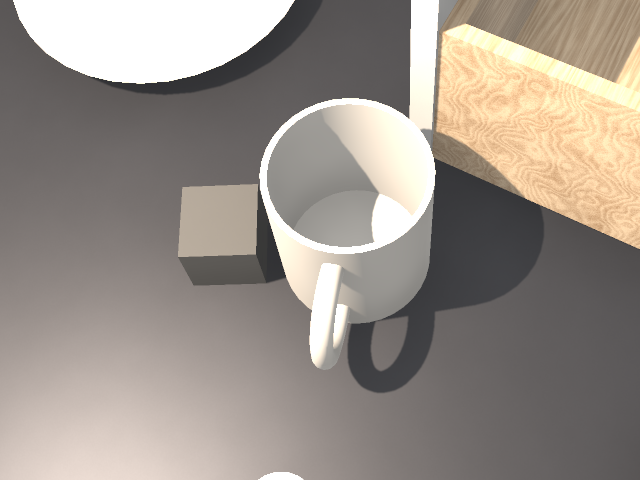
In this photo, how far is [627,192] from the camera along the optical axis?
0.414 m

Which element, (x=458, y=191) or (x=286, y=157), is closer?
(x=286, y=157)

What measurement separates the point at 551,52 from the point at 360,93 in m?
0.103

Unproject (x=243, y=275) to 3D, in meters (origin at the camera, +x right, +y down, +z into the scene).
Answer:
(-0.038, 0.017, 0.463)

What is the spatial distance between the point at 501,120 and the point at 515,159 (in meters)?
0.029

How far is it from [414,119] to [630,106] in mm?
117

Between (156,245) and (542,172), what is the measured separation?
0.648 feet

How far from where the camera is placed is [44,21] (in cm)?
52.9

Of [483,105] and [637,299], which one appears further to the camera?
[637,299]

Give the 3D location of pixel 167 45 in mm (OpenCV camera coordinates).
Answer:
(-86, -110, 533)

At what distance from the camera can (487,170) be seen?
462mm

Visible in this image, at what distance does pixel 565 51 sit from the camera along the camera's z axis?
1.627 ft

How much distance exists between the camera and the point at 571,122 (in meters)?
0.391

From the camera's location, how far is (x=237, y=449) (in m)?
0.439

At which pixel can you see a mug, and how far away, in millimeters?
(349,201), 483 millimeters

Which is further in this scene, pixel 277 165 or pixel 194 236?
pixel 194 236

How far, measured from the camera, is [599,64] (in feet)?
1.611

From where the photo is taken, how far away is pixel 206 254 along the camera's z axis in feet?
1.446
